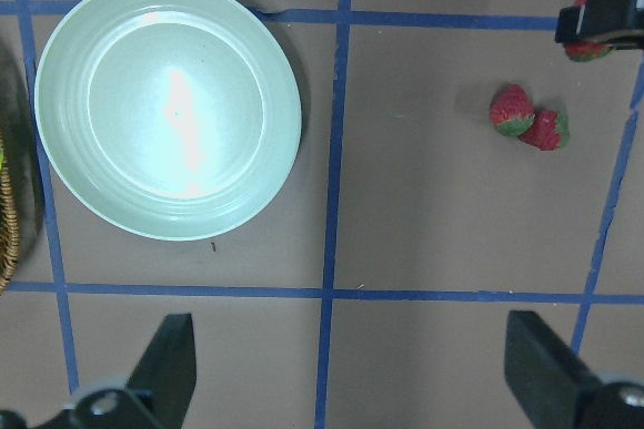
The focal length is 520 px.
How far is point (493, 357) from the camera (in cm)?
49.7
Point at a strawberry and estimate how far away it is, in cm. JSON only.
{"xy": [511, 109], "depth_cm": 38.8}
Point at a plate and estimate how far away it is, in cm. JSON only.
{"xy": [168, 101], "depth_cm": 40.0}
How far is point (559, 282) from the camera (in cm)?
47.0
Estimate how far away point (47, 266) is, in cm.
45.5
